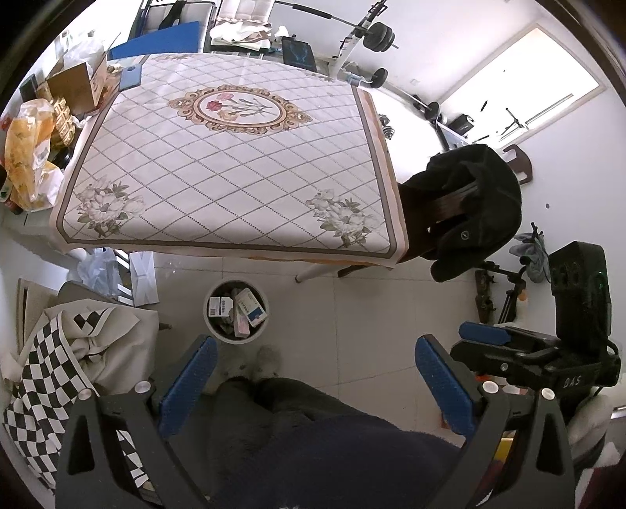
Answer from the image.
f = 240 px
Query: What is the distance between the camera and the black coat at pixel [469, 207]? No need to be exact.
Result: About 36 inches.
Query: Depth to the round white trash bin at pixel [213, 327], please. No need to be exact.
Result: About 33 inches.
Query: What's the length of the vector from pixel [289, 181] to the black coat at pixel [469, 207]? No need to be exact.
Result: About 33 inches.
